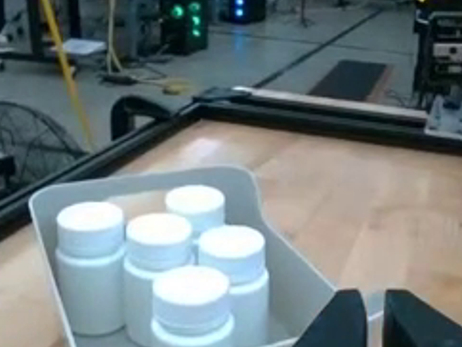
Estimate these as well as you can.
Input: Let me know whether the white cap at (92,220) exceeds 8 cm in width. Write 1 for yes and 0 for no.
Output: 0
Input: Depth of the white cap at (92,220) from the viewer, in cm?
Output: Looks like 34.8 cm.
